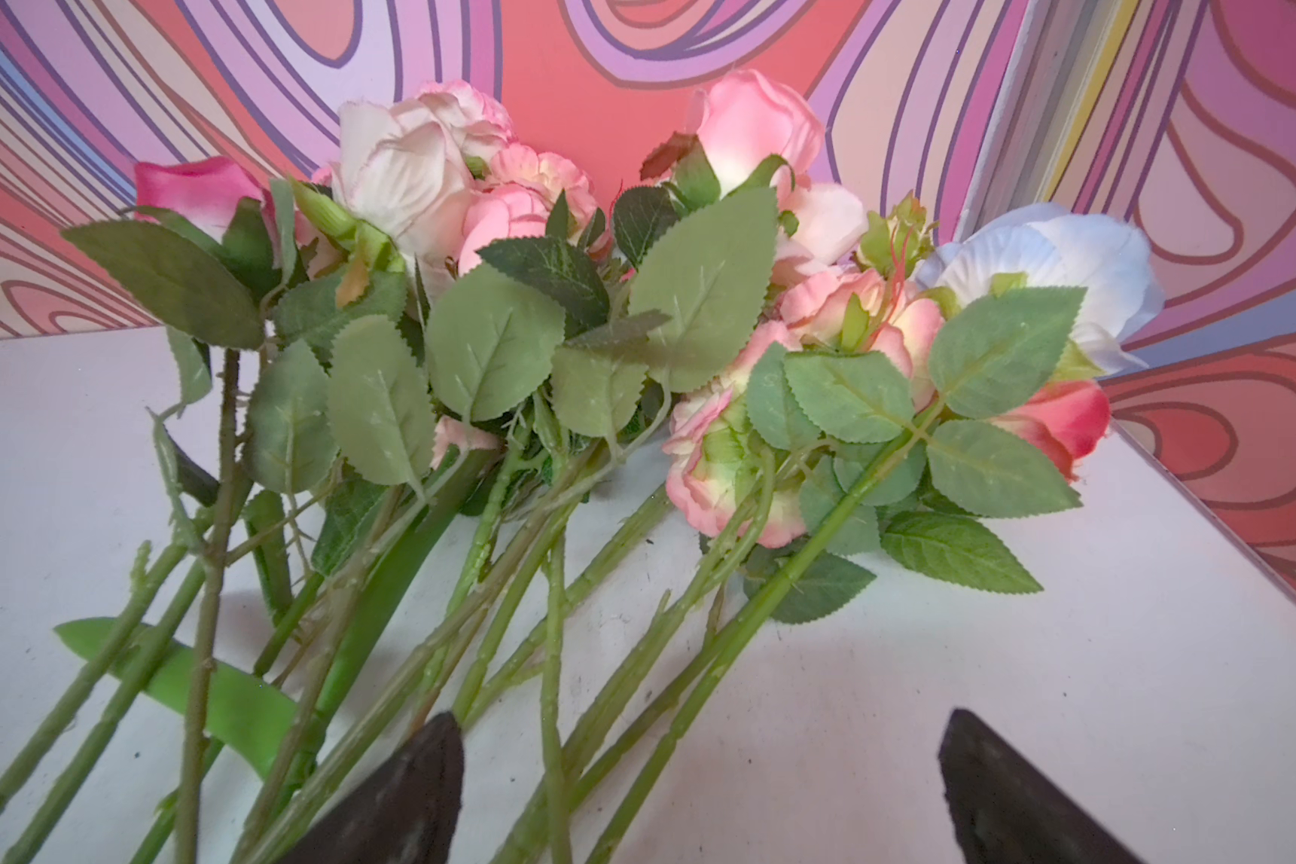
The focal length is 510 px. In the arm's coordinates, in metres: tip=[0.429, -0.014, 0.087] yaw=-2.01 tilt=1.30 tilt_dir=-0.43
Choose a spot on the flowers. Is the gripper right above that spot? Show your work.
Flowers: at (626, 352)
Spot straight below the gripper: (696, 843)
Error right in the picture ≈ -0.018 m
Error up in the picture ≈ 0.095 m
Picture right, in the arm's axes = (cos(yaw), sin(yaw)) = (cos(-2.01), sin(-2.01)) = (-0.425, -0.905)
Picture up, in the arm's axes = (-sin(yaw), cos(yaw)) = (0.905, -0.425)
Move = error right * picture right + error up * picture up = -0.018 * (-0.425, -0.905) + 0.095 * (0.905, -0.425) = (0.094, -0.024) m
New position = tip + move = (0.429, -0.014) + (0.094, -0.024) = (0.523, -0.038) m
Distance to move = sqrt(0.094^2 + (-0.024)^2) = 0.097 m
Lined up (within 0.02 m)? 0.097 >= 0.02, so no
